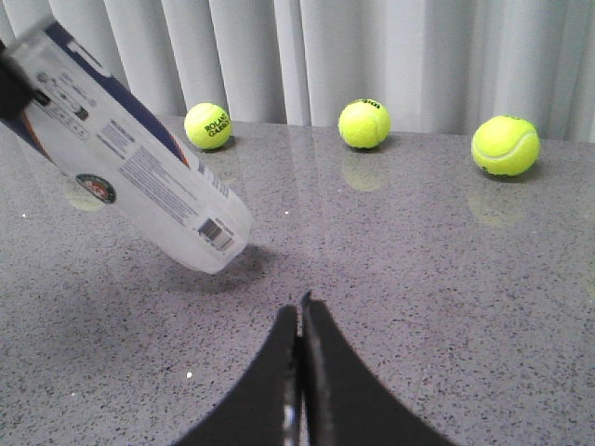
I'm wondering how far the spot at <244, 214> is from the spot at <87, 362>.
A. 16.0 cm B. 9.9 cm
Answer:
A
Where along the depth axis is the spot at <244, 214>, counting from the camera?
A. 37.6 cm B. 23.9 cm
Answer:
A
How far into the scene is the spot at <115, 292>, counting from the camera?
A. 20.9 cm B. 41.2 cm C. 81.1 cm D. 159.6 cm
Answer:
B
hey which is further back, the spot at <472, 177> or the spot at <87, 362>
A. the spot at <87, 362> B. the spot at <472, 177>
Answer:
B
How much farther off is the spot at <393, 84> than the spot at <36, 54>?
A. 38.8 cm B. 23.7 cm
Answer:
A
